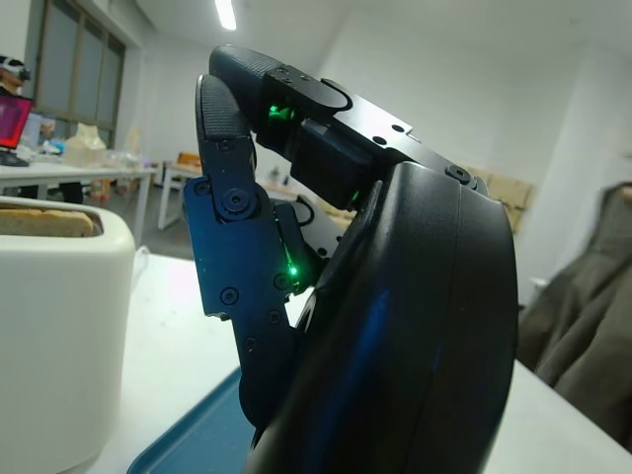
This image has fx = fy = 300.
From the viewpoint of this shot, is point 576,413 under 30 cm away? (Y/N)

N.

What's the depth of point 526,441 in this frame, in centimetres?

Somewhere near 34.4 cm.

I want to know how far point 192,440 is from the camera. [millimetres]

239 mm.

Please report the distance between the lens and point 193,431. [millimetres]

Close to 246 mm.

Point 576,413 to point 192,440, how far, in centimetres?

My estimate is 53.0 cm.

